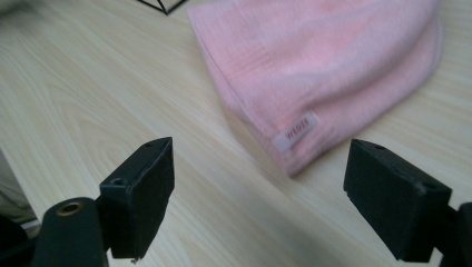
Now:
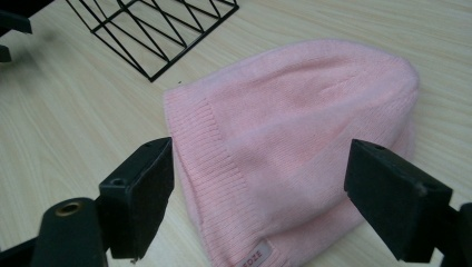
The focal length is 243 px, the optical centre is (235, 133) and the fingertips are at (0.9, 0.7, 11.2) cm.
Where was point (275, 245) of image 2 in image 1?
[320, 116]
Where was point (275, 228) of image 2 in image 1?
[323, 95]
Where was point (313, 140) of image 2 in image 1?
[347, 30]
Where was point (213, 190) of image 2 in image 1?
[249, 81]
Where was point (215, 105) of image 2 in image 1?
[244, 10]
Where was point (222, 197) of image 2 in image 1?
[259, 84]
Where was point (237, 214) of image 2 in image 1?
[280, 89]
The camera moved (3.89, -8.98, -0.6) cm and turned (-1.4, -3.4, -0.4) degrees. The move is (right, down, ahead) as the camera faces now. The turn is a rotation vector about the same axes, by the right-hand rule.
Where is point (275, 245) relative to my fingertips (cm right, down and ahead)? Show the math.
Same point in image 1: (320, 116)
Lens distortion: small
Corrected for the turn = (320, 116) rotated by (1.4, 3.4, 0.4) degrees = (337, 110)
Disparity in y = 110 − 245 = -135 px
Pixels from centre = 110 − 133 = -23 px
Depth = (focal length × move down − pixels from centre × move ahead) / disparity = (243 × (-8.98) − (-23) × (-0.6)) / (-135) = (-2182.14 − 13.8) / (-135) = -2195.94 / (-135) = 16.3 cm
Right of the camera = (x − centre x) × depth / focal length = (275 − 235) × 16.3 / 243 = 2.7 cm
Down from the camera = (y − centre y) × depth / focal length = (245 − 133) × 16.3 / 243 = 7.5 cm
From the fingertips = (right, down, depth) − fingertips = (2.7, 7.5, 16.3) − (0.9, 0.7, 11.2) = (1.8, 6.8, 5.1) cm
Would the fingertips close on that exact spot? no
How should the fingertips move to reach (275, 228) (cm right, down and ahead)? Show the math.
Same point in image 1: (323, 95)
Lens distortion: small
Corrected for the turn = (323, 95) rotated by (1.4, 3.4, 0.4) degrees = (340, 89)
Disparity in y = 89 − 228 = -139 px
Pixels from centre = 89 − 133 = -44 px
Depth = (focal length × move down − pixels from centre × move ahead) / disparity = (243 × (-8.98) − (-44) × (-0.6)) / (-139) = (-2182.14 − 26.4) / (-139) = -2208.54 / (-139) = 15.9 cm
Right of the camera = (x − centre x) × depth / focal length = (275 − 235) × 15.9 / 243 = 2.6 cm
Down from the camera = (y − centre y) × depth / focal length = (228 − 133) × 15.9 / 243 = 6.2 cm
From the fingertips = (right, down, depth) − fingertips = (2.6, 6.2, 15.9) − (0.9, 0.7, 11.2) = (1.7, 5.5, 4.7) cm
Would the fingertips close on that exact spot? no
